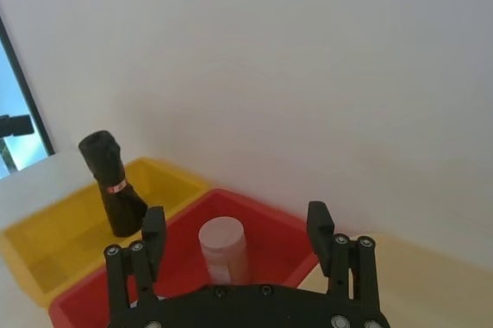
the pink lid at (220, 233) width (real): 0.048 m
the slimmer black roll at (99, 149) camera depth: 0.429 m
